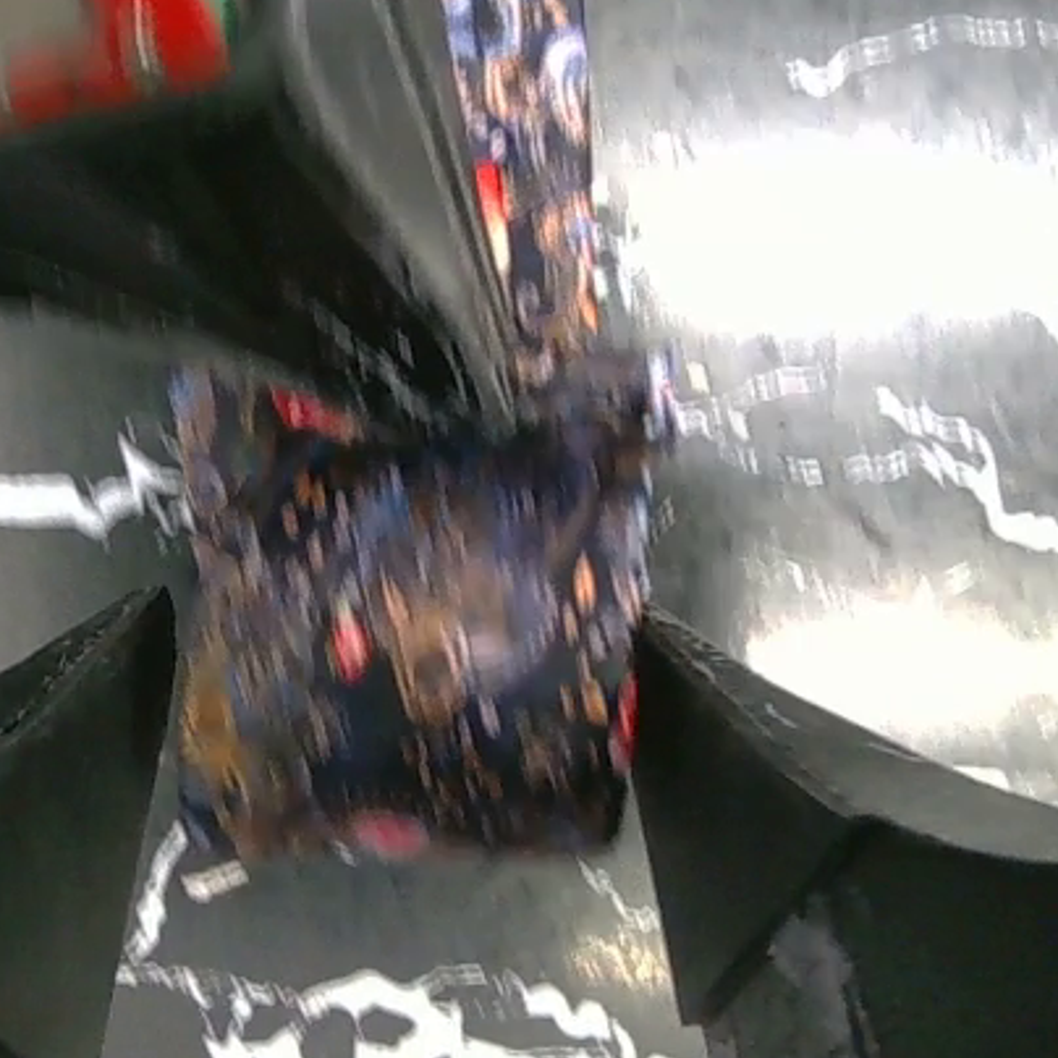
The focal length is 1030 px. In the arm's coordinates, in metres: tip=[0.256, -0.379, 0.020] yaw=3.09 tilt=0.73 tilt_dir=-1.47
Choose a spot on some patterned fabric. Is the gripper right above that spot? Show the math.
Patterned fabric: at (404, 661)
Spot straight below the gripper: (399, 626)
Offset right in the image ≈ 0.006 m
Offset up in the image ≈ 0.005 m (measured in the arm's xy plane; from this camera angle, the point appears below the landing spot)
Image right, in the arm's axes = (cos(yaw), sin(yaw)) = (cos(3.09), sin(3.09)) = (-0.999, 0.052)
Image up, in the arm's axes = (-sin(yaw), cos(yaw)) = (-0.052, -0.999)
Move = offset right × image right + offset up × image up = 0.006 × (-0.999, 0.052) + 0.005 × (-0.052, -0.999) = (-0.006, -0.005) m
New position = tip + move = (0.256, -0.379) + (-0.006, -0.005) = (0.250, -0.384) m
Distance to move = √((-0.006)² + (-0.005)²) = 0.008 m
Lined up (within 0.02 m)? 0.008 < 0.02, so yes
